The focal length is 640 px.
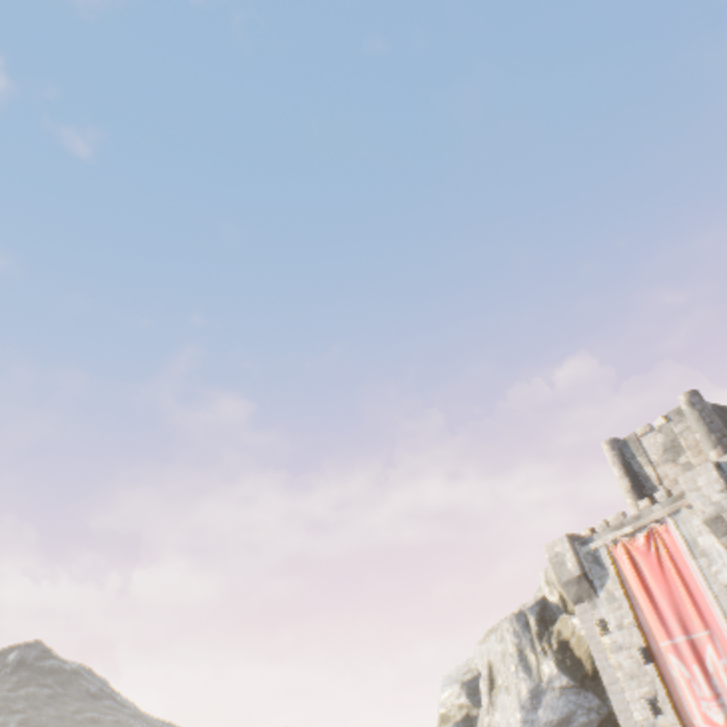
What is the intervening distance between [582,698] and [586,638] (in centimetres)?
344

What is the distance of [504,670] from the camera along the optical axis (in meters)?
35.5

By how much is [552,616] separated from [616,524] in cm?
852

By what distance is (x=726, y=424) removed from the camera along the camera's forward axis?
34343 mm

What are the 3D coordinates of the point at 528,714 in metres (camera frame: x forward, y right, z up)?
(32.20, 7.73, -17.28)

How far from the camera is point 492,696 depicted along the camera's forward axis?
36325 millimetres

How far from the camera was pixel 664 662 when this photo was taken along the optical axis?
27.4 m

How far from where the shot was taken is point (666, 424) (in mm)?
34756

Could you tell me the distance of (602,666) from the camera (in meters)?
29.5

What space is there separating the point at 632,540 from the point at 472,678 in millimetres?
17174

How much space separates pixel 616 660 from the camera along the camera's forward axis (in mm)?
29074

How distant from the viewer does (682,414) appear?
3418 centimetres

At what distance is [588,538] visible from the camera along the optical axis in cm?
3110

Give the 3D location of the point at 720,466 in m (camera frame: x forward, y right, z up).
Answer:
(26.95, 13.55, -4.12)

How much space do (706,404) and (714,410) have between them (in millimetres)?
1570

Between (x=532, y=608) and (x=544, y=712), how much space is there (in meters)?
5.52

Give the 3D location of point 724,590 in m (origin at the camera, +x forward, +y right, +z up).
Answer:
(26.18, 13.38, -8.73)
